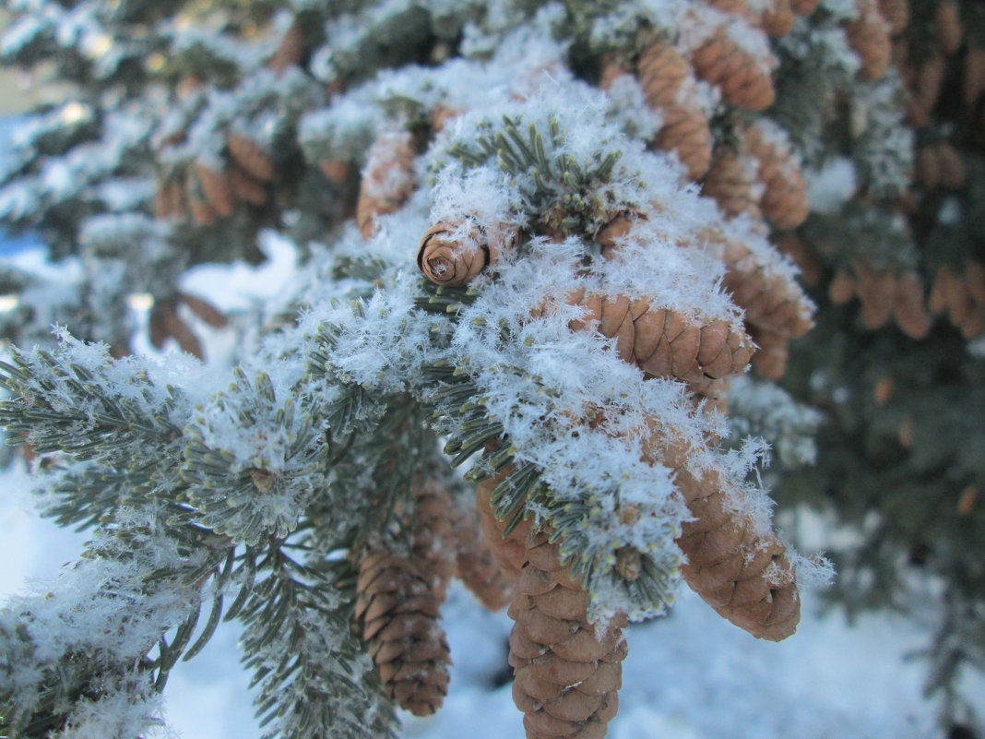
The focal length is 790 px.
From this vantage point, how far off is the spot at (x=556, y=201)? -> ~184 millimeters
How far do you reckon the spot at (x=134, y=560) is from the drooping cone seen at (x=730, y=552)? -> ~119 millimeters
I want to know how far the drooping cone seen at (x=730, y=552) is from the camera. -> ~151 millimeters
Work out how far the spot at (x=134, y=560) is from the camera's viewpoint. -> ~161 millimeters
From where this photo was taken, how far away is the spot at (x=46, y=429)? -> ~158 millimeters
